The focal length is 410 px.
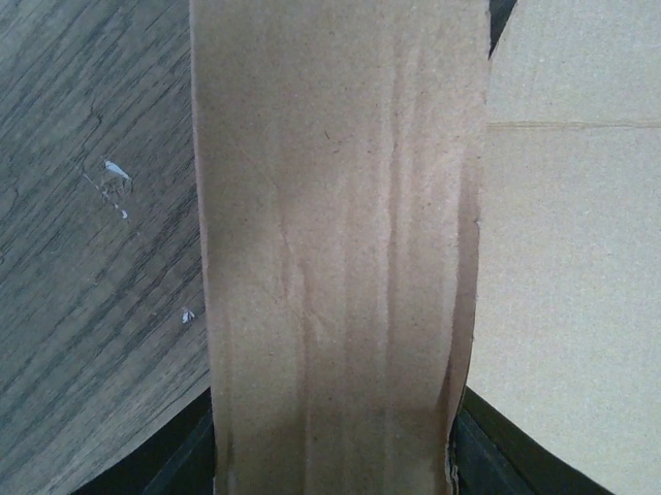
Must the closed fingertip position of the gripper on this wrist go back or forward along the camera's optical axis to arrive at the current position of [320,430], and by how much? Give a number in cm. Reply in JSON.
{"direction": "back", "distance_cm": 2.2}

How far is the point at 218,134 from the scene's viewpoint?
0.07 meters

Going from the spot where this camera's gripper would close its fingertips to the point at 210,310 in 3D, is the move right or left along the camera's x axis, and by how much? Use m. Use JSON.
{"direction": "left", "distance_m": 0.022}

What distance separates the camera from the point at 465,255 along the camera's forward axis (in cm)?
7.1

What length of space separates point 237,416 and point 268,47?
0.06 metres

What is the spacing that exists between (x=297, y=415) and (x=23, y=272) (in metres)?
0.15

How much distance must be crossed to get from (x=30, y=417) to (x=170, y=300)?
80 mm

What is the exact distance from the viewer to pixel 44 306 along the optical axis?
0.16m

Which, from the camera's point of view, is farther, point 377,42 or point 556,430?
point 556,430

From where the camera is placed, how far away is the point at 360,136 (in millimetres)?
68

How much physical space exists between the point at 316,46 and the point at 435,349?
5.6cm

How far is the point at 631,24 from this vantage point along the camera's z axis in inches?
5.78

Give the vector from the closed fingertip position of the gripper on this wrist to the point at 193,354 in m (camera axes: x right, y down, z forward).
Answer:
(-0.058, 0.007, 0.068)

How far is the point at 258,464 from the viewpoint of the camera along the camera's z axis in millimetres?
73

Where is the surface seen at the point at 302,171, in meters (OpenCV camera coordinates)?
(-0.006, -0.013, 0.068)

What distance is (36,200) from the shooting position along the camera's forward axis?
16.0 centimetres

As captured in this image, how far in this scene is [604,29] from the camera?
147 mm

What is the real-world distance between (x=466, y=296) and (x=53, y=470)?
0.19 meters

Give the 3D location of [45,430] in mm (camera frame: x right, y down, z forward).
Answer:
(-121, 75, 168)

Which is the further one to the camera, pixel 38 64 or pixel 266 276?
pixel 38 64

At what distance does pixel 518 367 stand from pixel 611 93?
11.0cm

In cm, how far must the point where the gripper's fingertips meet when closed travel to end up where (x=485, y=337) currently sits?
8.6

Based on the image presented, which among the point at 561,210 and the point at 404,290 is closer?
the point at 404,290

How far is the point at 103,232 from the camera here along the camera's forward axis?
160mm

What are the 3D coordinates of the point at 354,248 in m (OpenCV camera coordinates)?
(0.003, -0.001, 0.070)
